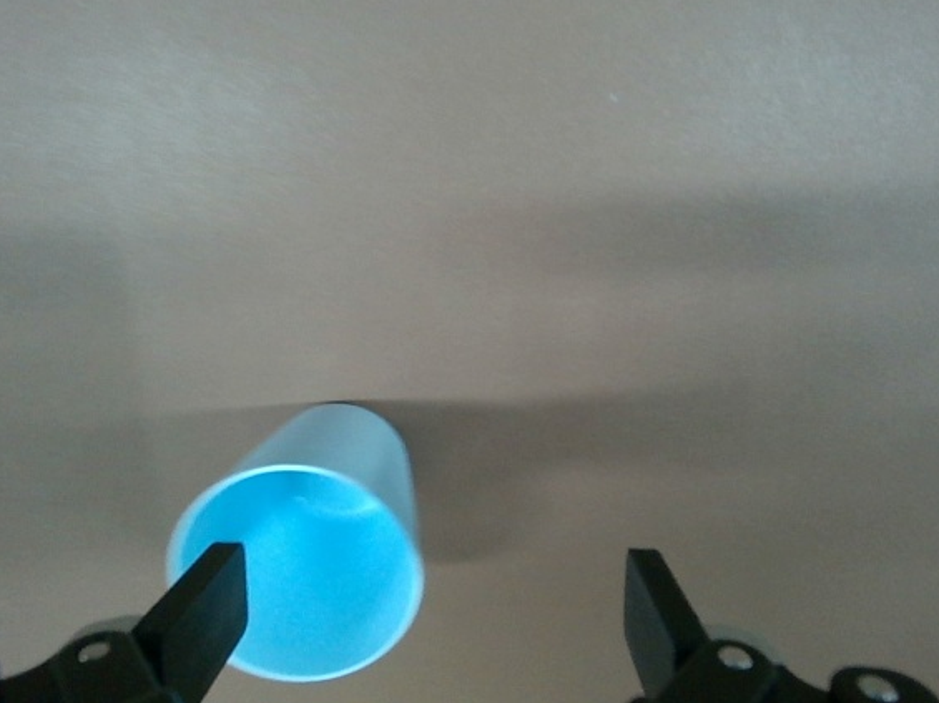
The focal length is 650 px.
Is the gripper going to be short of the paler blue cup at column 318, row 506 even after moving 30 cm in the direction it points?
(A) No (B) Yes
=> (A) No
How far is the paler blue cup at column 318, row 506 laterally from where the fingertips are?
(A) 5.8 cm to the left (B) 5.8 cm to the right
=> (A) 5.8 cm to the left
